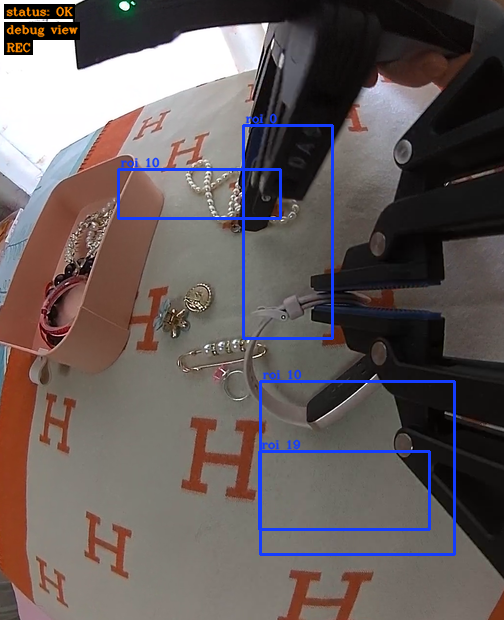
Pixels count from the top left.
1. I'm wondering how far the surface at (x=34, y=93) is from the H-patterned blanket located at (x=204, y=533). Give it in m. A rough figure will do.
0.74 meters
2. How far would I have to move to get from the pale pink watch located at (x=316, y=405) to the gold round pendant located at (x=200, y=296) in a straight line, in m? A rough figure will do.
0.11 meters
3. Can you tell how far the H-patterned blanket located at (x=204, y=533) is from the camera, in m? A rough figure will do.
0.15 meters
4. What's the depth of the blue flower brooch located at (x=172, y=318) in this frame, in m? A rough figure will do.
0.21 meters
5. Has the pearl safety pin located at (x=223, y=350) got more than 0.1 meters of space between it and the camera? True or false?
True
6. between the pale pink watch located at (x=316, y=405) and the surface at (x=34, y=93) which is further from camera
The surface at (x=34, y=93)
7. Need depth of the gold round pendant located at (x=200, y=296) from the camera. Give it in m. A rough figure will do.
0.21 meters
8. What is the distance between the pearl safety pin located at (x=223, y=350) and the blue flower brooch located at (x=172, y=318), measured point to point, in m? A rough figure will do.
0.04 meters
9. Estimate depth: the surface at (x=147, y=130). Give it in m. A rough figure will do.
0.34 meters
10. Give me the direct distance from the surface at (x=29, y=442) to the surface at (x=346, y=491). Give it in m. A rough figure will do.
0.29 meters
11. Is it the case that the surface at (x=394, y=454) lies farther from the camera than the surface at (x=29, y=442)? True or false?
False
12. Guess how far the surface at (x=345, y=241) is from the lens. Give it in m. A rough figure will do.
0.19 meters
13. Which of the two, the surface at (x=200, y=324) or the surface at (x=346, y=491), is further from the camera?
The surface at (x=200, y=324)
